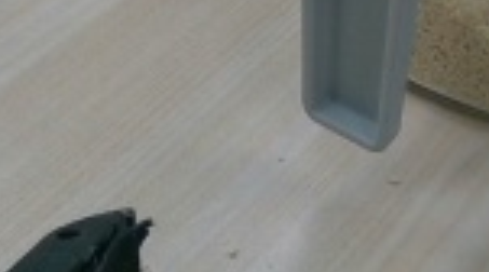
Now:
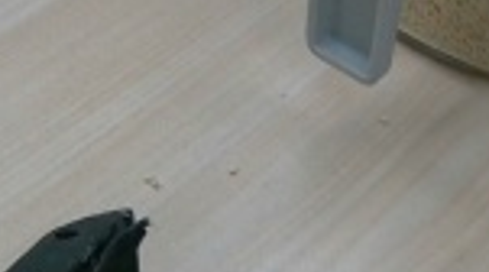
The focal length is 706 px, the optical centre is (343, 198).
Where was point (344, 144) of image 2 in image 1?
[352, 210]
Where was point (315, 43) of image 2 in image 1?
[314, 108]
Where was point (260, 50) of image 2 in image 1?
[252, 108]
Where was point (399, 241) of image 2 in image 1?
out of view
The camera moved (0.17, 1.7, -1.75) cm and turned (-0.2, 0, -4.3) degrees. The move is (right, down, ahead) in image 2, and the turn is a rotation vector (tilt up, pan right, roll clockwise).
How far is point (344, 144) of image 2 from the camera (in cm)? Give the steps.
Match in image 1: (352, 210)
Lens distortion: small
Corrected for the turn = (352, 210) rotated by (0.2, 0, 4.3) degrees = (351, 208)
Disparity in y = 208 - 144 = 64 px
Pixels from centre = 208 - 198 = 10 px
Depth = (focal length × move down - pixels from centre × move ahead) / disparity = (706 × 1.7 - 10 × (-1.75)) / 64 = (1200.2 - (-17.5)) / 64 = 1217.7 / 64 = 19.0 cm
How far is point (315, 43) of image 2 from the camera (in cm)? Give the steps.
Match in image 1: (314, 108)
Lens distortion: small
Corrected for the turn = (314, 108) rotated by (0.2, 0, 4.3) degrees = (321, 104)
Disparity in y = 104 - 43 = 61 px
Pixels from centre = 104 - 198 = -94 px
Depth = (focal length × move down - pixels from centre × move ahead) / disparity = (706 × 1.7 - (-94) × (-1.75)) / 61 = (1200.2 - 164.5) / 61 = 1035.7 / 61 = 17.0 cm
